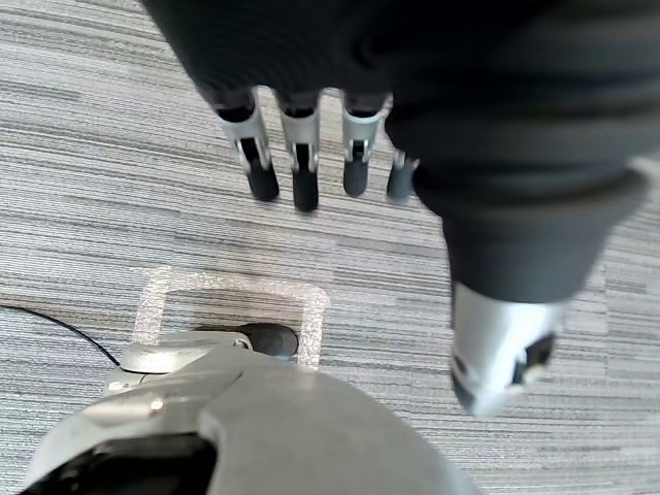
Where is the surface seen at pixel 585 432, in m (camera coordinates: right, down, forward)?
(0.544, 0.391, 0.692)

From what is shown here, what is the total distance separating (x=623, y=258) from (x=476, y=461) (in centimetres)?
61.2

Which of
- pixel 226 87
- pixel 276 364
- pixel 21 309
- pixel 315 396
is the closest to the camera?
pixel 226 87

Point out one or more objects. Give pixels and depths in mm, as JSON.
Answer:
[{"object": "taped square", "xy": [232, 310], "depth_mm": 572}]

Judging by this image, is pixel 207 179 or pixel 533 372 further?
pixel 207 179

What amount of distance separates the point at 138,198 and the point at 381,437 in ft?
1.97

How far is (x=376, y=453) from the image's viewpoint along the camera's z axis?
0.11 m

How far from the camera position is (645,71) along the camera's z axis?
3.5cm

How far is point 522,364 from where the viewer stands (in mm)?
71

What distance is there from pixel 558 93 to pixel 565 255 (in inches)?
1.03

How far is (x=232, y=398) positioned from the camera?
136 mm

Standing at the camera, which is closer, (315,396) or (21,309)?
(315,396)

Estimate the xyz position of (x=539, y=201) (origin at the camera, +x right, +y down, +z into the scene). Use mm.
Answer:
(29, -8, 45)

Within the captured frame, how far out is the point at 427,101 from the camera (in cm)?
4.7

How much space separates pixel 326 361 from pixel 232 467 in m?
0.52

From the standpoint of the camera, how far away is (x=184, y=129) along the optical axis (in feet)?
1.93

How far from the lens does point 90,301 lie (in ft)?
1.72

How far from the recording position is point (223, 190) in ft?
1.94
